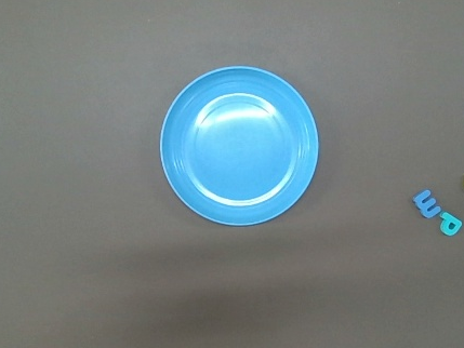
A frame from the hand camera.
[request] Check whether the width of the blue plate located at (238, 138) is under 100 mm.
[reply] no
